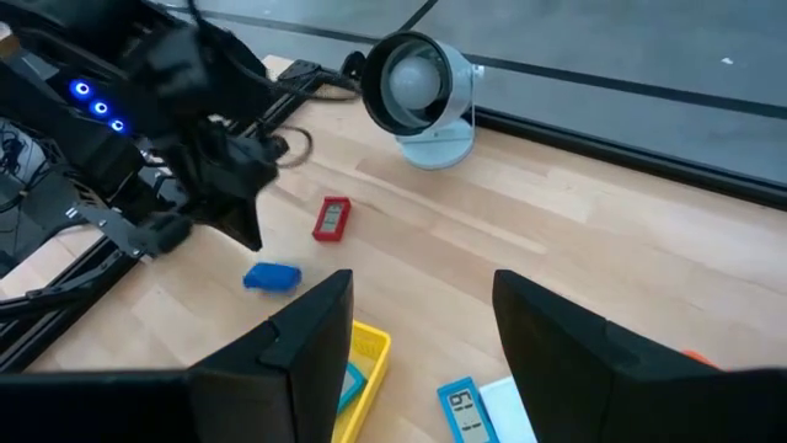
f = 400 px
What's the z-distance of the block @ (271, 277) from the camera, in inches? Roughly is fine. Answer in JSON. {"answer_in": 19}
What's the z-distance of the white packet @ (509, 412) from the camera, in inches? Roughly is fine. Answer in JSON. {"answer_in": 14}
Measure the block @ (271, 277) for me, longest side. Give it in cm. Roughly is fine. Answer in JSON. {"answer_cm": 7}
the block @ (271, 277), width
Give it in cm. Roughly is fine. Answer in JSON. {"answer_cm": 4}
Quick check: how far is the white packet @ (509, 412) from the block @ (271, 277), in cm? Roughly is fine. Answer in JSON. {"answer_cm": 30}
